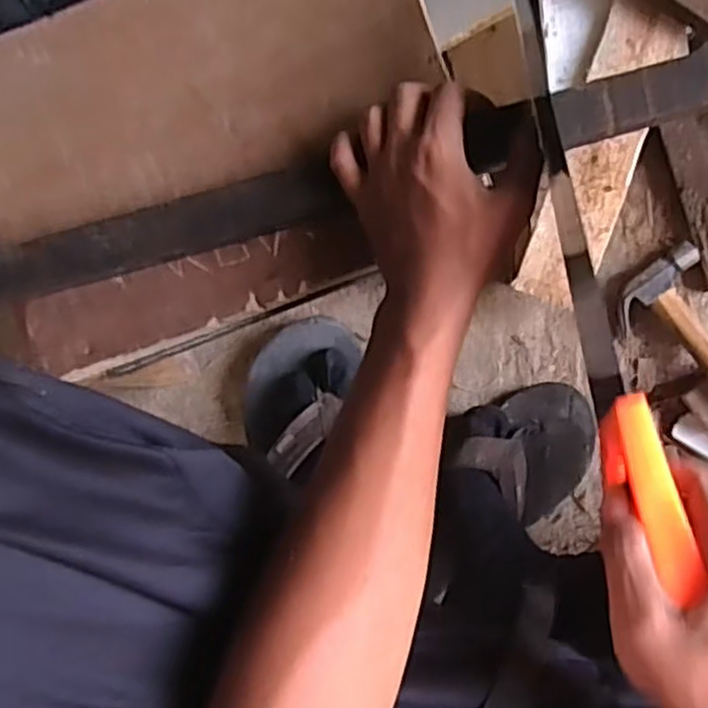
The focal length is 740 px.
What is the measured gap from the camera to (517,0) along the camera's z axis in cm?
64.0

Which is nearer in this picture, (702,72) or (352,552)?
(352,552)

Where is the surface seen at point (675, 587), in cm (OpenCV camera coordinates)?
(14.2, 10.3, 30.3)

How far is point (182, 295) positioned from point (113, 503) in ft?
0.697

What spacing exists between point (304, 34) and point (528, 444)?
0.373 m

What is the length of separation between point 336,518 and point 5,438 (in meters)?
0.133

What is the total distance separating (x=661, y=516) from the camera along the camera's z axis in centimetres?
31.8

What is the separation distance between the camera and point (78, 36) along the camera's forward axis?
527mm

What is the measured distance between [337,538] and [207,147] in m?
0.290

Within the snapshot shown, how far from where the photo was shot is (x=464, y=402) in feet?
2.234

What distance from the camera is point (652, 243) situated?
0.653 m

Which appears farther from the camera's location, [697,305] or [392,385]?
[697,305]

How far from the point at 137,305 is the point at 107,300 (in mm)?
20

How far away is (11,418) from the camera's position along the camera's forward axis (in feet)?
0.979

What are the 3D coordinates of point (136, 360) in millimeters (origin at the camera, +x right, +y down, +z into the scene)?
(-140, 8, 519)

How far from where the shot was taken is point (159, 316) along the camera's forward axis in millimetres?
510

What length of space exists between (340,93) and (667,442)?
17.03 inches

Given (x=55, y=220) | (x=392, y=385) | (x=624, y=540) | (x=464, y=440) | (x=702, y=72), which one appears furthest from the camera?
(x=464, y=440)

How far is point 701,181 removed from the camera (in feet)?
2.090

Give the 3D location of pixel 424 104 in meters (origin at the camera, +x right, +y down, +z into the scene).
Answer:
(0.044, -0.140, 0.440)

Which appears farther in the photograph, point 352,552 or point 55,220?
point 55,220

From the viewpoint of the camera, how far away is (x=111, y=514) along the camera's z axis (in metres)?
0.317

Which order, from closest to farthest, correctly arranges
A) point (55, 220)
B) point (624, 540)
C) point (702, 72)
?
point (624, 540) < point (702, 72) < point (55, 220)
